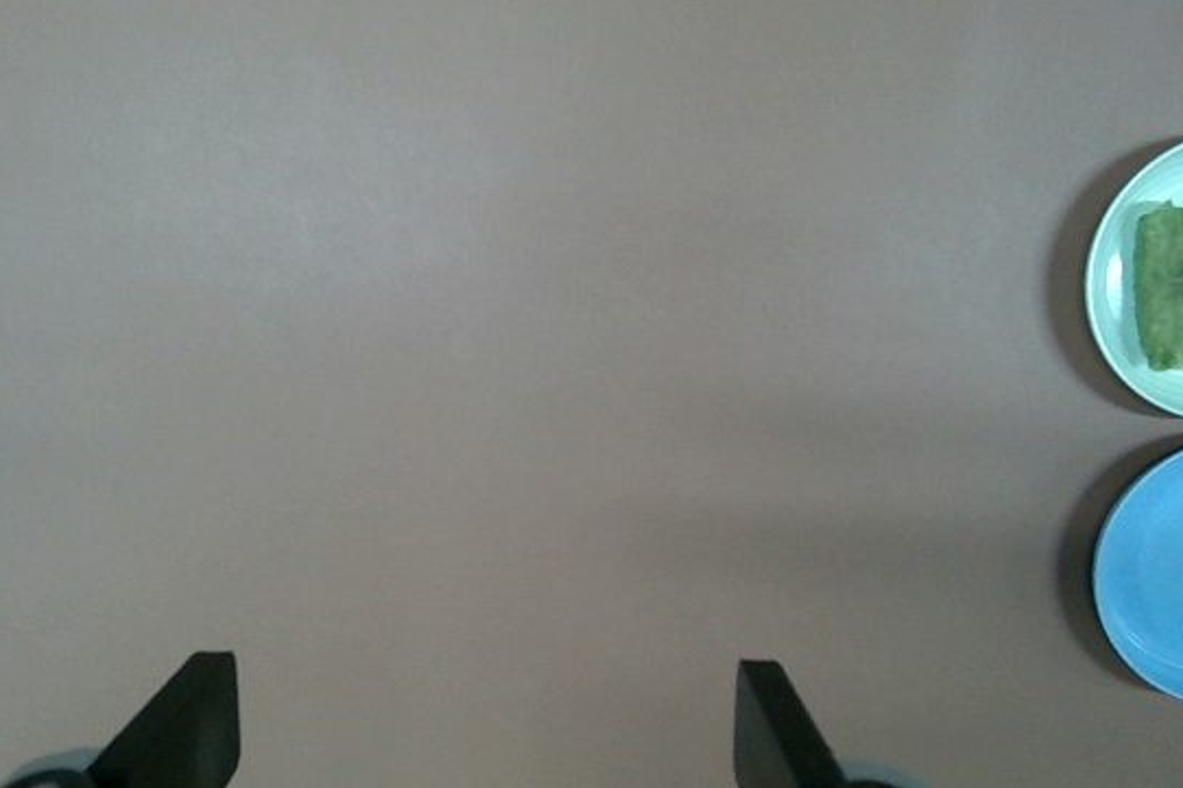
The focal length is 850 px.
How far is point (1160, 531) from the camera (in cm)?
61.1
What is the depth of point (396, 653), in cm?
64.6
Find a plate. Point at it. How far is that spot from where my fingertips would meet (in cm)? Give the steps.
Where the fingertips would meet: at (488, 700), depth ≈ 16.4 cm
Plate: at (1162, 568), depth ≈ 61.4 cm
Ahead = object depth − fingertip depth = 61.4 − 16.4 = 45.0 cm
Right of the fingertips ≈ 46.5 cm
Down from the fingertips ≈ 7.6 cm
Straight-line distance = √(ahead² + right² + down²) = √(45.0² + 46.5² + 7.6²) = 65.2 cm
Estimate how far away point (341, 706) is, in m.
0.652
